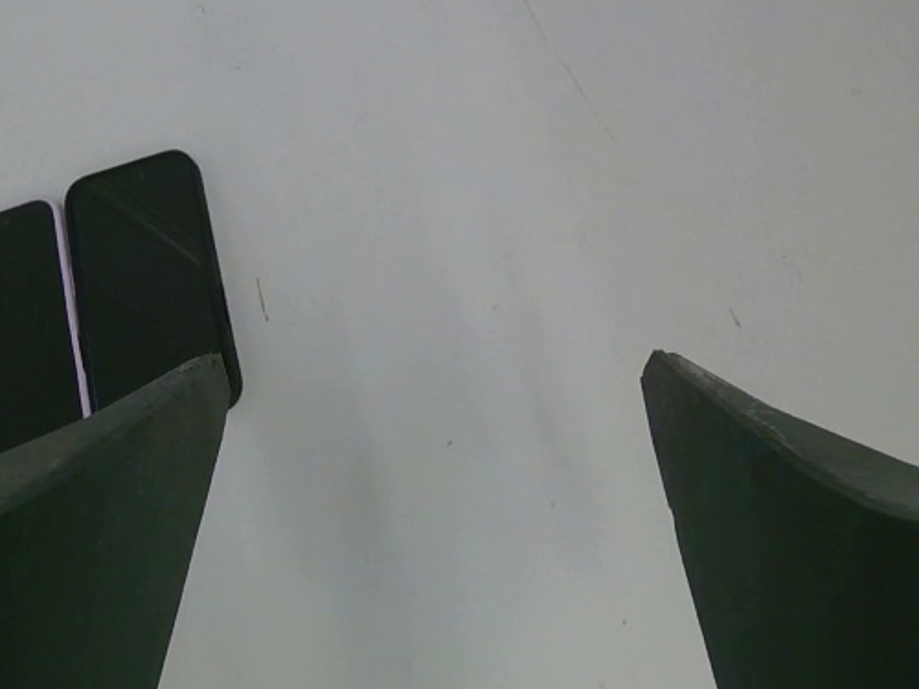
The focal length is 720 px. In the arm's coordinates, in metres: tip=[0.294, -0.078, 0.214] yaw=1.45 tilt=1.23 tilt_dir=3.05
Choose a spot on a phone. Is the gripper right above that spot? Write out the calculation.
Phone: at (151, 302)
Going straight down, the gripper lands at: (488, 478)
Offset right in the picture ≈ -0.171 m
Offset up in the picture ≈ 0.091 m
Picture right, in the arm's axes = (cos(yaw), sin(yaw)) = (cos(1.45), sin(1.45)) = (0.121, 0.993)
Picture up, in the arm's axes = (-sin(yaw), cos(yaw)) = (-0.993, 0.121)
Move = offset right * picture right + offset up * picture up = -0.171 * (0.121, 0.993) + 0.091 * (-0.993, 0.121) = (-0.111, -0.159) m
Goal = tip + move = (0.294, -0.078) + (-0.111, -0.159) = (0.183, -0.237) m
Distance to move = sqrt((-0.111)^2 + (-0.159)^2) = 0.194 m
Lined up (within 0.02 m)? 0.194 >= 0.02, so no
